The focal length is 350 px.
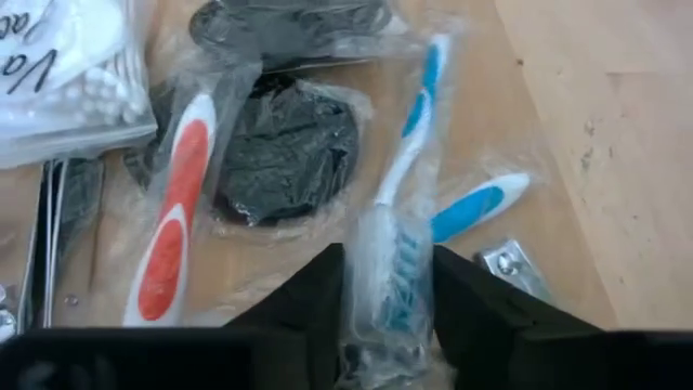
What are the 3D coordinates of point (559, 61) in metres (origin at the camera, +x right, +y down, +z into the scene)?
(0.112, -0.072, 0.183)

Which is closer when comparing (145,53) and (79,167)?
(79,167)

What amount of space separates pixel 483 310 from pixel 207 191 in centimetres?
10.2

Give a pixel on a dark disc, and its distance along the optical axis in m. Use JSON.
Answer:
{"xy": [284, 152], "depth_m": 0.140}

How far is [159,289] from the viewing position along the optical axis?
3.95 inches

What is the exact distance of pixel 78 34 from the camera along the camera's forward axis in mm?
130

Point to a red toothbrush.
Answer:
(173, 211)

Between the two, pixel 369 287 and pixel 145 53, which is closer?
pixel 369 287

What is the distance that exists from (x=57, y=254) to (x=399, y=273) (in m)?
0.114

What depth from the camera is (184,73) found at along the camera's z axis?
14.9 centimetres

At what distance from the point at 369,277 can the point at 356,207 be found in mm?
47

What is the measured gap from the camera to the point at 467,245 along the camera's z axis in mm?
131

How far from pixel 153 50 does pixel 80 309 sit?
12.0 cm

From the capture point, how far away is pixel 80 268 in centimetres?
11.7

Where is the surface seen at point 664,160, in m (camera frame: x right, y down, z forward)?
(0.144, -0.016, 0.157)

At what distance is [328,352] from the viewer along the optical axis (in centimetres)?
7.6

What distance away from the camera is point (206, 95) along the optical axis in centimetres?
13.0

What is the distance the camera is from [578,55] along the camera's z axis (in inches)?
7.34

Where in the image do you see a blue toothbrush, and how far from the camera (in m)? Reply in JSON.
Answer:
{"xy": [401, 277], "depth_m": 0.091}

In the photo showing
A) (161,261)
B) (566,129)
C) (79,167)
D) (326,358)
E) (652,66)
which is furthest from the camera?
(652,66)
